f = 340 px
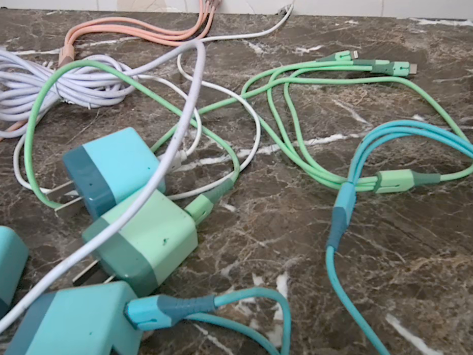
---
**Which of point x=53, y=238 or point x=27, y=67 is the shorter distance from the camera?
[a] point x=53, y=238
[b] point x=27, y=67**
a

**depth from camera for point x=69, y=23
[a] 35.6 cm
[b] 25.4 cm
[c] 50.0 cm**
a

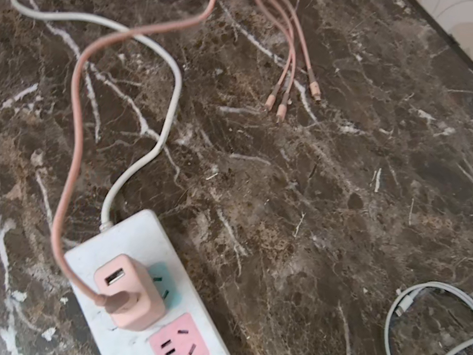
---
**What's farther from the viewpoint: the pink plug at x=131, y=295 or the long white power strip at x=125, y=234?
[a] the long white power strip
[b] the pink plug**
a

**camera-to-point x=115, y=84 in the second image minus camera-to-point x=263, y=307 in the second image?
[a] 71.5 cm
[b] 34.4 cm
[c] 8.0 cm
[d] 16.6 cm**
c

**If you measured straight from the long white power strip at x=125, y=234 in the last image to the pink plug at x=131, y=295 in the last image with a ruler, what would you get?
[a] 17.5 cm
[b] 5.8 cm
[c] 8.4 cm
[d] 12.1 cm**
c

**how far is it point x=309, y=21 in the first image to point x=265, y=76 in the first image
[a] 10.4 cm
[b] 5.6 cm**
a

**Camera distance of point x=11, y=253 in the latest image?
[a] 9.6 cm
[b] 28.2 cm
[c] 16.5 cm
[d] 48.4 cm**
b

